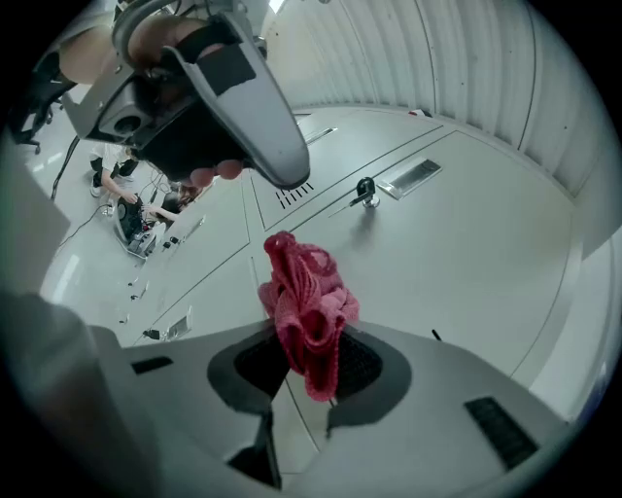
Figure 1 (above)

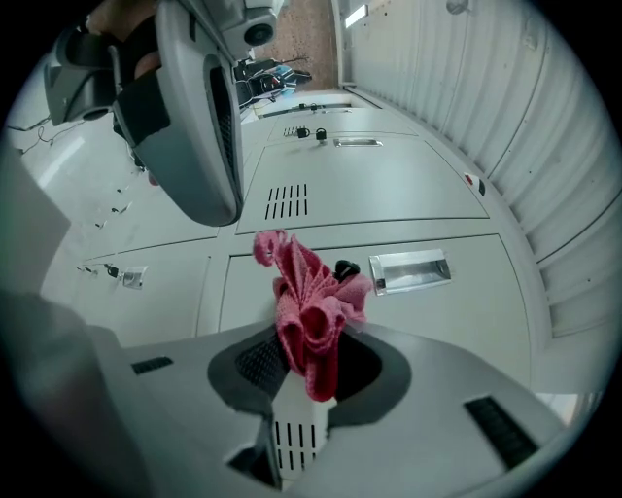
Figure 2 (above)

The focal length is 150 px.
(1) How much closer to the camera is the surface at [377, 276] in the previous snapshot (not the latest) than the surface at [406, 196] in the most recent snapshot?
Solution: 6.4 centimetres
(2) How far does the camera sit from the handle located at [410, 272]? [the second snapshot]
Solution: about 13.9 centimetres
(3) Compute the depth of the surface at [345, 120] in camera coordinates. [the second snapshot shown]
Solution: about 36.2 centimetres
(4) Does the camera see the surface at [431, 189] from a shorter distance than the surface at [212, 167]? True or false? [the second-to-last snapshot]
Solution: false
